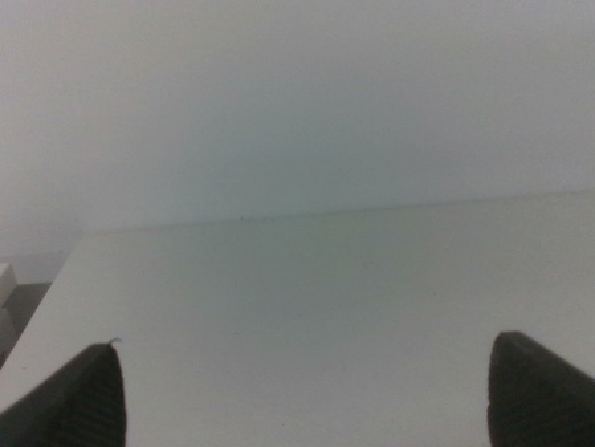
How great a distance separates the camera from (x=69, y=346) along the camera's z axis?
1.516ft

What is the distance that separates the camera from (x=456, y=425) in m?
0.37

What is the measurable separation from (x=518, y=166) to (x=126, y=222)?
424 millimetres

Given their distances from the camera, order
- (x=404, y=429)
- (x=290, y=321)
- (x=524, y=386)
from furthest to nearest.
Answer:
(x=290, y=321), (x=404, y=429), (x=524, y=386)

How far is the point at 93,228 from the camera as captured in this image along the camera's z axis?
0.64m

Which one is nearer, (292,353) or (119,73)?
(292,353)

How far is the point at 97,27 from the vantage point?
55.8cm

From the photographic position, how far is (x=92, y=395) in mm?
101

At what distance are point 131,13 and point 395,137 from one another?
28.3cm

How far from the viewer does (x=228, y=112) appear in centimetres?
60.0

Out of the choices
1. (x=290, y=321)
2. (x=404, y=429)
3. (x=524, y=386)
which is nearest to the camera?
(x=524, y=386)

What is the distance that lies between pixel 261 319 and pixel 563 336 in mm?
225

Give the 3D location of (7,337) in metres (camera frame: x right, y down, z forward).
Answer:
(-0.276, 0.108, 0.567)

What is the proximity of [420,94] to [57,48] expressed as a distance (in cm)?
35.3

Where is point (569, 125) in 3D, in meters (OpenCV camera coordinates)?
(0.282, -0.102, 0.633)

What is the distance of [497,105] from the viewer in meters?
0.62

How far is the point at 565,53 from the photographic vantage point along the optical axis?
1.971 ft

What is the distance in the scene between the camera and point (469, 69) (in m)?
0.60

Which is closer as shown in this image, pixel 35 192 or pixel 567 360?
pixel 567 360

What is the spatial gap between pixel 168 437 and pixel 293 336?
0.12m

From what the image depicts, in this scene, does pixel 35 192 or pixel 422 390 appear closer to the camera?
pixel 422 390

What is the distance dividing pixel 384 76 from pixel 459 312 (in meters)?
0.25

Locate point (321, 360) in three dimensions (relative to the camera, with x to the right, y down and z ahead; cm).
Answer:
(1.7, 9.8, 43.0)
